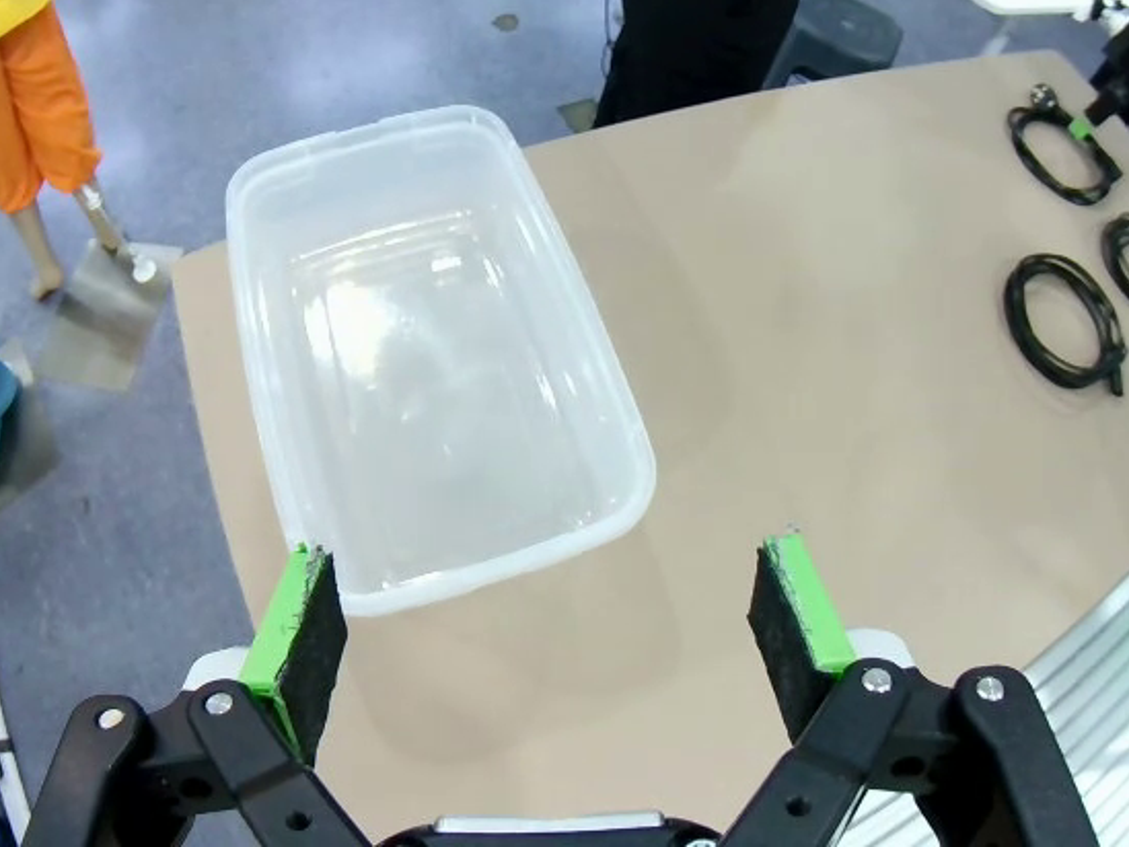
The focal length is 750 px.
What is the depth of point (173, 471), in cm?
139.8
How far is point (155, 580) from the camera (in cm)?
129.2
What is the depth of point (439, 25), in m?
2.031
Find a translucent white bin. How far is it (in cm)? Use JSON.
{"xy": [455, 440], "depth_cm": 52.8}
